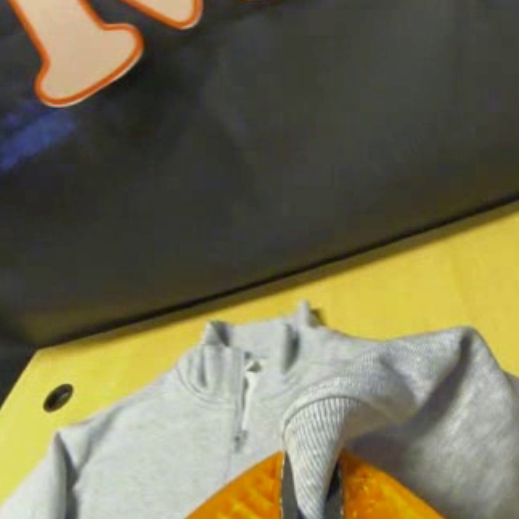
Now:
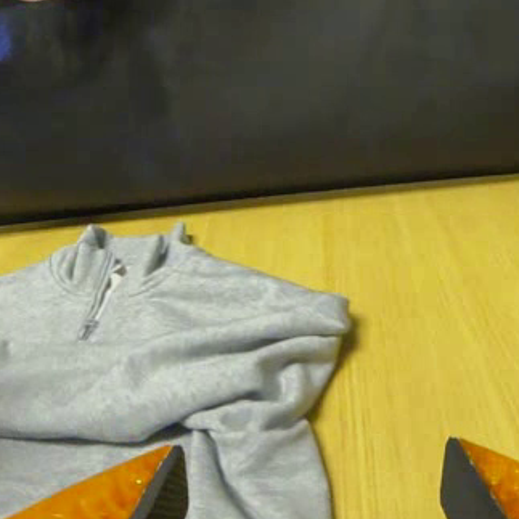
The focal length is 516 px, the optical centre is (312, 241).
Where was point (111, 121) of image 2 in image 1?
[197, 206]
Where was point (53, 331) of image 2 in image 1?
[202, 447]
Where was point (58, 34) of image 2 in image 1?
[108, 131]
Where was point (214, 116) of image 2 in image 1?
[307, 178]
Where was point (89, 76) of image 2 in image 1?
[157, 165]
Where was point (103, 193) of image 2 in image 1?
[211, 282]
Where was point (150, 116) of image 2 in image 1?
[237, 192]
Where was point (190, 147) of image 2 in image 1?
[291, 215]
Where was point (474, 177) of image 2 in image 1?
out of view
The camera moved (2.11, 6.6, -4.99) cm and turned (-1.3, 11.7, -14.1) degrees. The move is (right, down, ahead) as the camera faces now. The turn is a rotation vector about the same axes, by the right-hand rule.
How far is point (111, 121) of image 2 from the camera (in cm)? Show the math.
Same point in image 1: (197, 206)
Lens distortion: too large to triangulate
Estimated depth ≈ 59.2 cm
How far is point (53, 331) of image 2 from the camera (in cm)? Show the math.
Same point in image 1: (202, 447)
Lens distortion: too large to triangulate
Estimated depth ≈ 46.6 cm
